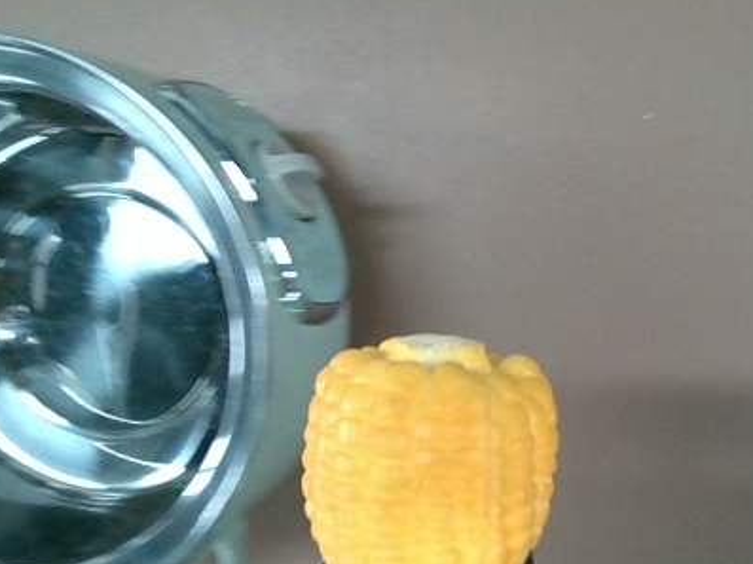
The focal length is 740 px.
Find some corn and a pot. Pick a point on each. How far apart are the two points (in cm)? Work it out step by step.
Corn: at (427, 466), depth ≈ 12.8 cm
Pot: at (61, 316), depth ≈ 39.2 cm
Difference across the image ≈ 21.8 cm
Depth difference = 39.2 − 12.8 = 26.4 cm
Total distance = √(difference across the image² + depth difference²) = √(21.8² + 26.4²) = 34.2 cm
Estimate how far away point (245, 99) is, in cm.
40.8
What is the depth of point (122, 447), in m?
0.384
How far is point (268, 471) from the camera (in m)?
0.310
